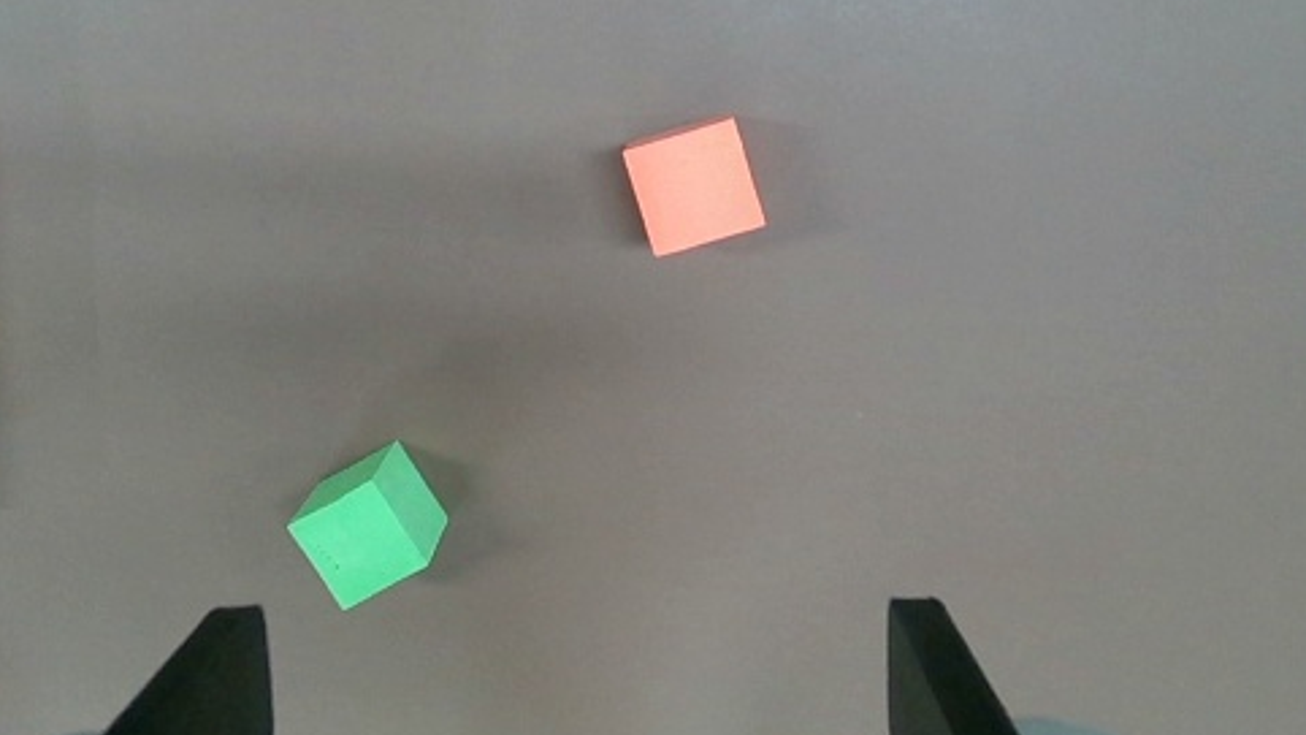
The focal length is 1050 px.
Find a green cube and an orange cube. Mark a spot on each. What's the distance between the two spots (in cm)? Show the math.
Green cube: pixel (367, 530), depth ~ 60.0 cm
Orange cube: pixel (692, 180), depth ~ 55.8 cm
Difference across the image ~ 27.1 cm
Depth difference = 60.0 - 55.8 = 4.2 cm
Total distance = sqrt(difference across the image**2 + depth difference**2) = sqrt(27.1**2 + 4.2**2) = 27.4 cm
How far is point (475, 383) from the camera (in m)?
0.644
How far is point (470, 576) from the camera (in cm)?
66.9
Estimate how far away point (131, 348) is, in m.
0.645
